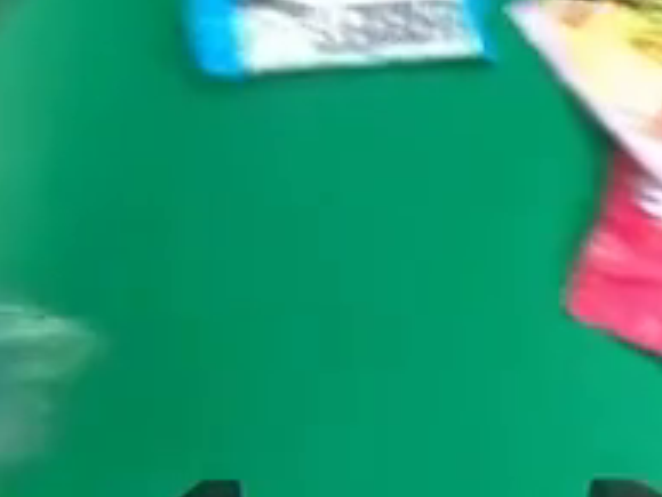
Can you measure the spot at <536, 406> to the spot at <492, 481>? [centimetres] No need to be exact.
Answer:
approx. 3 centimetres
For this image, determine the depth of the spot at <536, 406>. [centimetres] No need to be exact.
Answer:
approx. 31 centimetres
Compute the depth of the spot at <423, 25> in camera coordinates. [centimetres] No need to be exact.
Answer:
approx. 34 centimetres
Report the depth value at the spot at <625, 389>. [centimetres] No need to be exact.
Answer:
approx. 32 centimetres
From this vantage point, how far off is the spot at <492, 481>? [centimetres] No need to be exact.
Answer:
approx. 29 centimetres
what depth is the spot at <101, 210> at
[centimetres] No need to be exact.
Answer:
approx. 30 centimetres
